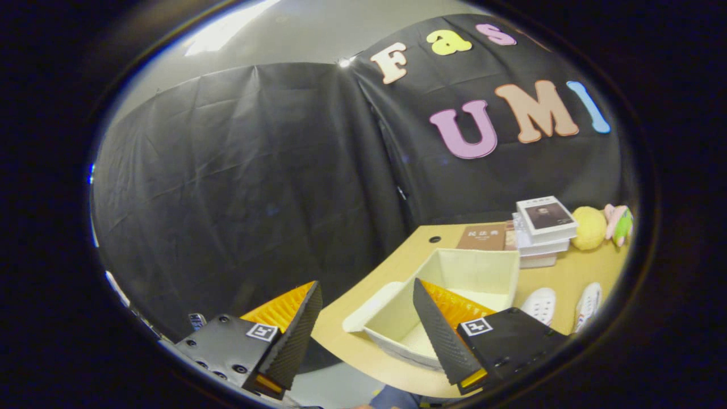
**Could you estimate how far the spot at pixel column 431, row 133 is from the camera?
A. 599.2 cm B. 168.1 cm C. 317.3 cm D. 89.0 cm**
D

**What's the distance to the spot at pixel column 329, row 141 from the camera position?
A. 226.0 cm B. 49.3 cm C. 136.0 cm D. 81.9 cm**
D

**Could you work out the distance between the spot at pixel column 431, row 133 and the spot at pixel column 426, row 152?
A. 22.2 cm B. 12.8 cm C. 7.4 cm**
B

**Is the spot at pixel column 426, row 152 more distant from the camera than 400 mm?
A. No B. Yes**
B

